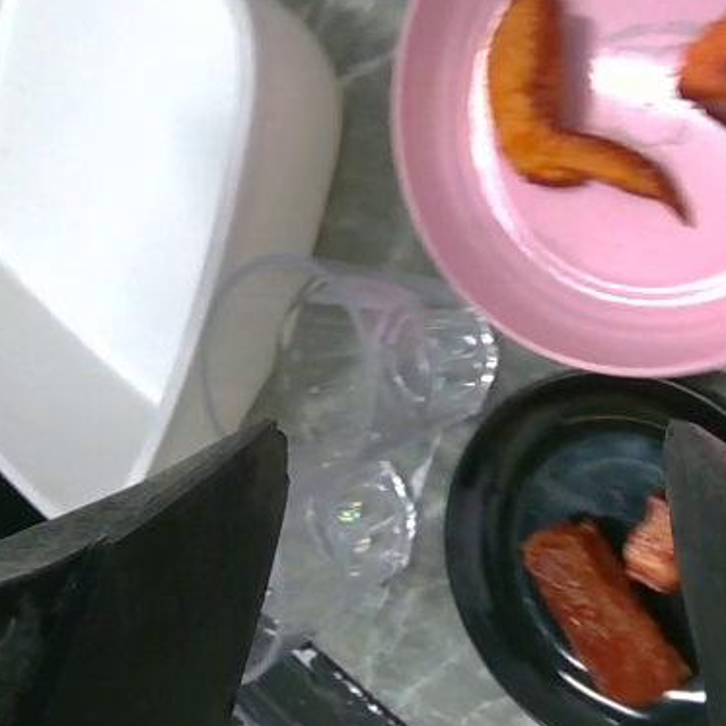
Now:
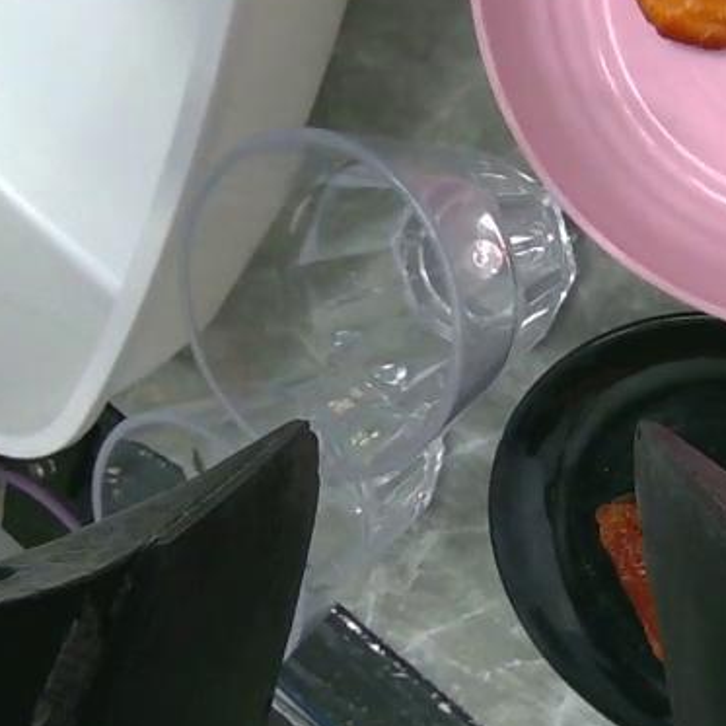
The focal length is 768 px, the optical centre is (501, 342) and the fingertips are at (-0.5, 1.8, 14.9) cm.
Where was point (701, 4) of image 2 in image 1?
[545, 158]
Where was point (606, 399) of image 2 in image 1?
[521, 448]
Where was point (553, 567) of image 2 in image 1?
[500, 599]
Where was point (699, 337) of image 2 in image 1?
[583, 391]
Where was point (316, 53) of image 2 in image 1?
[306, 218]
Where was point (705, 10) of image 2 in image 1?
[548, 162]
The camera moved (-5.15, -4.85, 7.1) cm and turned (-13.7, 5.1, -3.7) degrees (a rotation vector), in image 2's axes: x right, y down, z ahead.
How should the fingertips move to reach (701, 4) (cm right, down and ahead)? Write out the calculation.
Same point in image 1: (545, 158)
Lens distortion: small
Without the rotation = (545, 158) rotated by (13.7, -5.1, 3.7) degrees = (496, -50)
Shift in x = 496 - 701 = -205 px
Pixels from centre = 496 - 501 = -5 px
Depth = (focal length * move right - pixels from centre * move ahead) / shift = (768 * (-5.15) - (-5) * 7.1) / (-205) = (-3955.2 - (-35.5)) / (-205) = -3919.7 / (-205) = 19.1 cm
Right of the camera = (x - centre x) * depth / focal length = (701 - 501) * 19.1 / 768 = 5.0 cm
Down from the camera = (y - centre y) * depth / focal length = (4 - 342) * 19.1 / 768 = -8.4 cm
From the fingertips = (right, down, depth) - fingertips = (5.0, -8.4, 19.1) - (-0.5, 1.8, 14.9) = (5.5, -10.2, 4.2) cm
Between the fingers? no
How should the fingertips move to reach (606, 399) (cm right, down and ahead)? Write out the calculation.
Same point in image 1: (521, 448)
Lens distortion: small
Without the rotation = (521, 448) rotated by (13.7, -5.1, 3.7) degrees = (451, 262)
Shift in x = 451 - 606 = -155 px
Pixels from centre = 451 - 501 = -50 px
Depth = (focal length * move right - pixels from centre * move ahead) / shift = (768 * (-5.15) - (-50) * 7.1) / (-155) = (-3955.2 - (-355)) / (-155) = -3600.2 / (-155) = 23.2 cm
Right of the camera = (x - centre x) * depth / focal length = (606 - 501) * 23.2 / 768 = 3.2 cm
Down from the camera = (y - centre y) * depth / focal length = (399 - 342) * 23.2 / 768 = 1.7 cm
From the fingertips = (right, down, depth) - fingertips = (3.2, 1.7, 23.2) - (-0.5, 1.8, 14.9) = (3.7, -0.1, 8.3) cm
Between the fingers? no
